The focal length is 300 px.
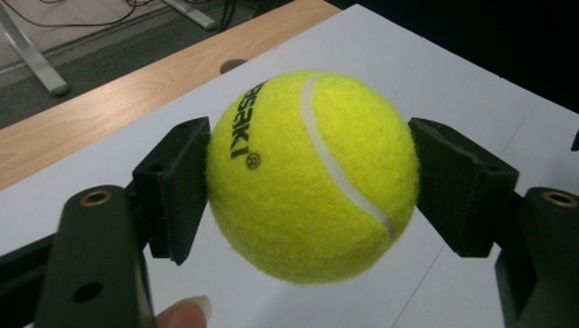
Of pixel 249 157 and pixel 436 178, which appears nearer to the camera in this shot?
pixel 249 157

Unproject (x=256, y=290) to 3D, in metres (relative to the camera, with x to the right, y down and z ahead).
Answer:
(-0.025, 0.094, 0.220)

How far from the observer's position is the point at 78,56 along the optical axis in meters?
1.456

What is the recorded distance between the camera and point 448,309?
8.89 inches

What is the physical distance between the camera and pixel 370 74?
1.292ft

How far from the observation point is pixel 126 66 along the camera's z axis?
1442mm

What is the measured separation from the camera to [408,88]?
385 mm

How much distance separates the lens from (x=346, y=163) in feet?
0.209

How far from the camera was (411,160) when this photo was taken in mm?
77

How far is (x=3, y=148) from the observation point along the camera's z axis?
0.299 meters

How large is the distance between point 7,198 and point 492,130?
0.493m

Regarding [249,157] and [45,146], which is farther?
[45,146]

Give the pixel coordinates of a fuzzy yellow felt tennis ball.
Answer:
(310,175)

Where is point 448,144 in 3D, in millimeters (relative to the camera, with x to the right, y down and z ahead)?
(45, -6, 83)

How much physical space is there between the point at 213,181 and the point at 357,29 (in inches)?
17.96

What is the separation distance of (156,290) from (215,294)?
0.138ft

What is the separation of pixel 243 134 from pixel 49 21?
2151 millimetres

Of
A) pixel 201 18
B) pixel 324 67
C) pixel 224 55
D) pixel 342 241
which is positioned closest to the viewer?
pixel 342 241
